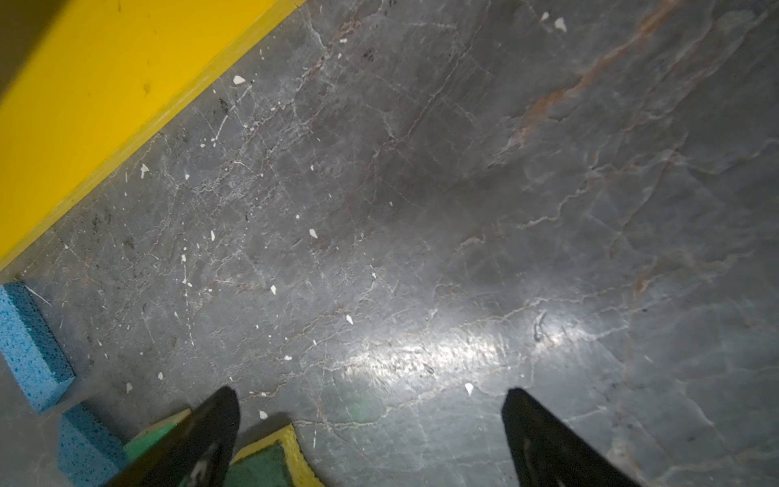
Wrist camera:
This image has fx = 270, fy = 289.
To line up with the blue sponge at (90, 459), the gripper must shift left.
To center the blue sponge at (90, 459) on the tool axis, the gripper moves 28.4 centimeters left and 22.0 centimeters down.
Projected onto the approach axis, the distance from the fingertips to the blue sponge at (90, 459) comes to 9.6 centimeters.
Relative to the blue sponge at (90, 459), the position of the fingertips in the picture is higher.
